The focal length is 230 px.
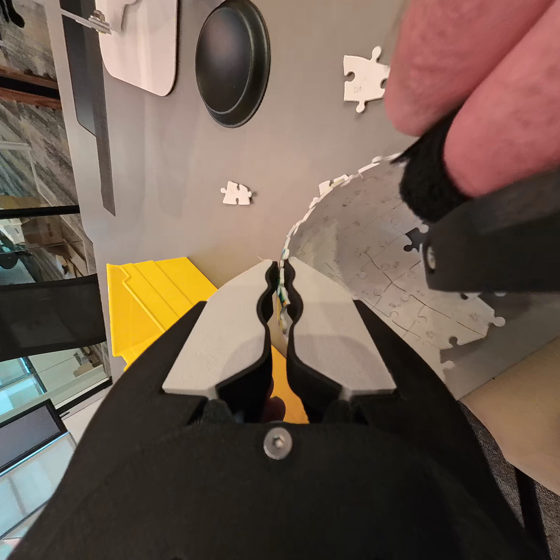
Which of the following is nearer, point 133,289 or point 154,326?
point 133,289

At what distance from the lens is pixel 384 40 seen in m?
0.149

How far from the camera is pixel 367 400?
0.061m

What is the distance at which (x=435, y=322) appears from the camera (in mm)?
163

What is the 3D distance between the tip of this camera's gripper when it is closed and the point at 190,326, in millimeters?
73

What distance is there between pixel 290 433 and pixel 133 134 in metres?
0.437

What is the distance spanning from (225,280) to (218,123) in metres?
0.181

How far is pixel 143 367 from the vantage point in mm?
69

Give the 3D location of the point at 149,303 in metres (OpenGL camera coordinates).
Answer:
(-0.146, -0.027, -0.263)

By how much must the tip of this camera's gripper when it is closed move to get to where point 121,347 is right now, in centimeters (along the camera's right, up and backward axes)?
(-27.0, -12.5, -25.6)

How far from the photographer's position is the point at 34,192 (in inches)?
131.44

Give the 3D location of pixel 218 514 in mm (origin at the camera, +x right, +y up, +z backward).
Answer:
(-11, -40, -40)

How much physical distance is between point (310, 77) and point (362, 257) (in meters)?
0.144

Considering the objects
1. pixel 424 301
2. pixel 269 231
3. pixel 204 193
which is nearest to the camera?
pixel 424 301

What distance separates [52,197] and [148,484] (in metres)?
4.174

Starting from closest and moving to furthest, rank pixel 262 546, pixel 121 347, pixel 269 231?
pixel 262 546, pixel 269 231, pixel 121 347

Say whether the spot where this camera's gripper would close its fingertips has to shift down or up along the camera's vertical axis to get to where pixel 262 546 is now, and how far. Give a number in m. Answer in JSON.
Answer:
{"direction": "down", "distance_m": 0.052}

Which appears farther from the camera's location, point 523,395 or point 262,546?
point 523,395

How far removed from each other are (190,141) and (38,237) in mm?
4053

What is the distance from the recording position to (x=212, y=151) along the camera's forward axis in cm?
26.3

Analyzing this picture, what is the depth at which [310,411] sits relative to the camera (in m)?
0.246

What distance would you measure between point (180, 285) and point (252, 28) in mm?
263

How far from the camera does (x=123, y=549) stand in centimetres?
3.7

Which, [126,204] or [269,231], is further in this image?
[126,204]

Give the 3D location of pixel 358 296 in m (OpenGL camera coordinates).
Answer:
(0.063, -0.014, -0.190)

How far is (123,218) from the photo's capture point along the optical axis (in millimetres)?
447

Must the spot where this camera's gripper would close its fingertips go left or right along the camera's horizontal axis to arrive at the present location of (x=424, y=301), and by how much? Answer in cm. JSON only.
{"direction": "right", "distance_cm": 10.5}
